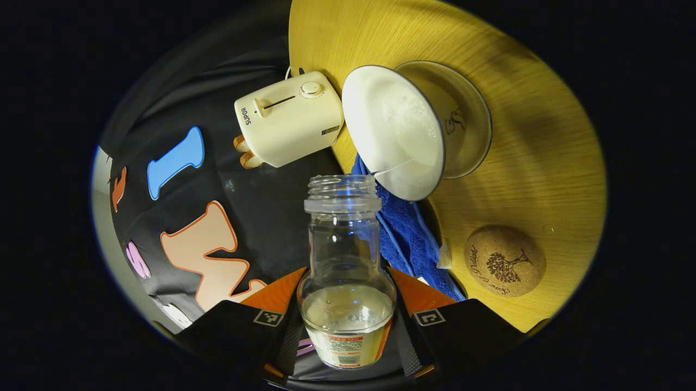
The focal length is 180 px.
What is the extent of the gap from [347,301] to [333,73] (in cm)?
29.4

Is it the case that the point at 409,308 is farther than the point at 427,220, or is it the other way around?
the point at 427,220

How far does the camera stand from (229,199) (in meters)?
0.360

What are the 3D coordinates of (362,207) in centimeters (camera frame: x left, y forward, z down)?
(-0.8, 8.7, 0.5)

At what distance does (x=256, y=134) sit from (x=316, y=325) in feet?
0.740

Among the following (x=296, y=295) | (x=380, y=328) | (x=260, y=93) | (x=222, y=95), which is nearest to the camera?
(x=380, y=328)

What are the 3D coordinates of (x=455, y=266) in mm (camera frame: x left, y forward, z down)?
(-148, 187, 104)

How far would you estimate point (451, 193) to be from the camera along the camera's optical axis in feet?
0.502

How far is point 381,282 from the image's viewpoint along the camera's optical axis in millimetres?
88

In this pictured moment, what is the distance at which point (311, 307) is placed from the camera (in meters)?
0.077

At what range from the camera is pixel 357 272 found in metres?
0.086

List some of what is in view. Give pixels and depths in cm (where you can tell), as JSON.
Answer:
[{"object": "toaster", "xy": [288, 125], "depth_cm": 19.7}, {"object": "worktop", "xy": [544, 163]}, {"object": "cork coaster", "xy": [503, 260]}, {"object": "blue cloth", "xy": [402, 239], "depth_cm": 22.5}, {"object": "teacup", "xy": [394, 138]}, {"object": "water bottle", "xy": [348, 271]}]

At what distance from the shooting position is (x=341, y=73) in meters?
0.177

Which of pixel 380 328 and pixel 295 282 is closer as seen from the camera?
pixel 380 328

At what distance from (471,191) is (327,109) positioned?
8.17 inches

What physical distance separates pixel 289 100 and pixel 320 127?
0.210ft

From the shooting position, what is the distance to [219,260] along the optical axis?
328 millimetres

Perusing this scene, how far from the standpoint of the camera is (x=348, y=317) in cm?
7.0
